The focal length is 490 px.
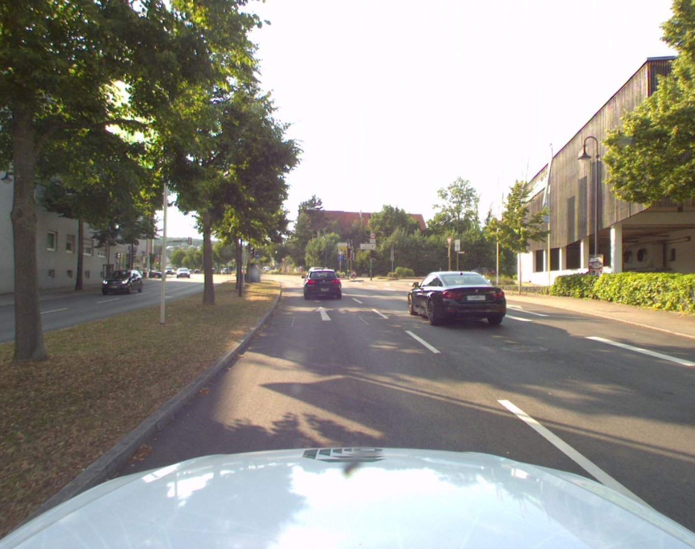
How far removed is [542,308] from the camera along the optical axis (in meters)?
17.4

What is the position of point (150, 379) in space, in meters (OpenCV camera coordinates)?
(-2.49, 1.30, 6.12)

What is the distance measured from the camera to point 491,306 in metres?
11.6

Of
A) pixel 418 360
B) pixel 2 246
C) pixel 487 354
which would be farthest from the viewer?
pixel 2 246

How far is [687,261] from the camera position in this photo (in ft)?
92.2

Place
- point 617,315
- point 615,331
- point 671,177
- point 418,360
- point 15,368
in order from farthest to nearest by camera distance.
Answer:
point 617,315 → point 671,177 → point 615,331 → point 418,360 → point 15,368

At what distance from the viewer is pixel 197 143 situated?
746cm

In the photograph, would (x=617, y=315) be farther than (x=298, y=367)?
Yes

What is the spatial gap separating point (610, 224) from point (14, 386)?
74.9 feet

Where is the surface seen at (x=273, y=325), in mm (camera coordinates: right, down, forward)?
(-2016, 1338, 13030)

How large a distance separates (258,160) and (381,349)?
31.1 ft

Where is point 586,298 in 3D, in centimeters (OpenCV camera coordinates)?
(1014, 100, 2100)

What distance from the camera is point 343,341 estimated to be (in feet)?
32.9

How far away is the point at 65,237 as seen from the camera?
113ft

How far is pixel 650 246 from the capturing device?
31.0 metres

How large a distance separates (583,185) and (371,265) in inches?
1913

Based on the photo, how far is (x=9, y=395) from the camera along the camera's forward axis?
5.23 metres

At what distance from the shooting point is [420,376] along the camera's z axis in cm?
679

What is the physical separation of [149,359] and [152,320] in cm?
600

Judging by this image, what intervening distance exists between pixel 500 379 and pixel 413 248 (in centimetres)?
6375

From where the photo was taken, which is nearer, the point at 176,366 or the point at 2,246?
the point at 176,366

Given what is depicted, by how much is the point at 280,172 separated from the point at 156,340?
874cm

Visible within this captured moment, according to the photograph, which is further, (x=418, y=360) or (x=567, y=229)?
(x=567, y=229)
